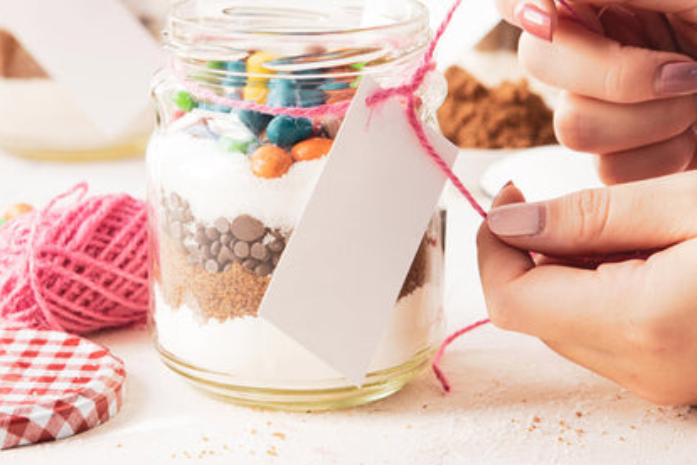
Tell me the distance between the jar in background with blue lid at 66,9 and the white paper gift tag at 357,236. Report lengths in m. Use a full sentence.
distance from the jar in background with blue lid at 66,9 to the white paper gift tag at 357,236 is roughly 0.262 meters
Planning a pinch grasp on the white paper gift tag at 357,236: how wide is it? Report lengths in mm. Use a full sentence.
A gripper closing on the white paper gift tag at 357,236 needs an opening of about 33 millimeters.
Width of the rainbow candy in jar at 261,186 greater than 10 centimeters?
no
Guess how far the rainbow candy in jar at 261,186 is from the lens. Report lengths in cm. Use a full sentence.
The range from the camera to the rainbow candy in jar at 261,186 is 54.1 centimeters.
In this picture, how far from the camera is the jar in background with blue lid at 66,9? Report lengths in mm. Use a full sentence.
Looking through the camera, the jar in background with blue lid at 66,9 is about 765 millimeters away.
